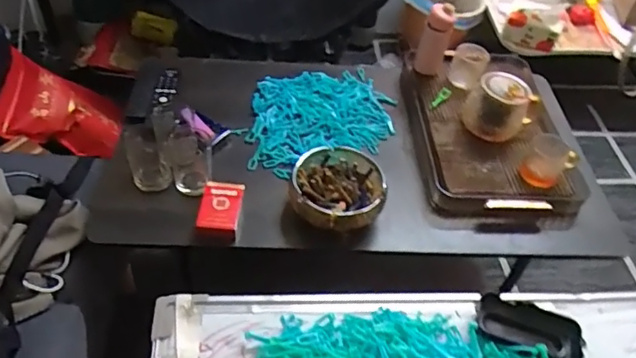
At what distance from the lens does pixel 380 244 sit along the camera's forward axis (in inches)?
31.56

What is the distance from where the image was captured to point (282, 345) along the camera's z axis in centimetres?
52.7

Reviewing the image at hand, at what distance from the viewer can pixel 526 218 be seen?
85.3 centimetres

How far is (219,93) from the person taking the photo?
3.289 ft

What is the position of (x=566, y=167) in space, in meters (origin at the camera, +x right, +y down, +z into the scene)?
(0.381, -0.017, 0.846)

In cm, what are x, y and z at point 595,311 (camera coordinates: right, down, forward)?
(31.1, 14.8, 61.7)

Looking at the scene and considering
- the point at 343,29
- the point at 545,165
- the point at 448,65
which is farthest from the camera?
the point at 343,29

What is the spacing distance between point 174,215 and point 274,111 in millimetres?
281

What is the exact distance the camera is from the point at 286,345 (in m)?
0.527

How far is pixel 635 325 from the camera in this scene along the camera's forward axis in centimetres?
61.2

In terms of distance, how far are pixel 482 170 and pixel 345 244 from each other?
0.263m

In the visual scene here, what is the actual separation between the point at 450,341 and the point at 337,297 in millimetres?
124

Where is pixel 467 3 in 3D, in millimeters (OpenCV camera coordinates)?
(463, -544, 1705)

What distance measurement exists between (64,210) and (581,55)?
139.0 cm

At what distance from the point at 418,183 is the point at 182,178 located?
1.216 ft

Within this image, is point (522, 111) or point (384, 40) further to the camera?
point (384, 40)

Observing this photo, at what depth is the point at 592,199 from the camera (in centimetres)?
85.7

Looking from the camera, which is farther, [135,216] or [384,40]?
[384,40]

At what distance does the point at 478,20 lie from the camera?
1594 mm

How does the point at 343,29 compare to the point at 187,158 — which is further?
the point at 343,29

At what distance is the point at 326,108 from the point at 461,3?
3.085ft

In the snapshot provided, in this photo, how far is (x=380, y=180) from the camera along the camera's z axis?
2.687 feet

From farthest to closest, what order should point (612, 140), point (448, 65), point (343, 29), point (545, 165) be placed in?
point (612, 140) > point (343, 29) > point (448, 65) > point (545, 165)
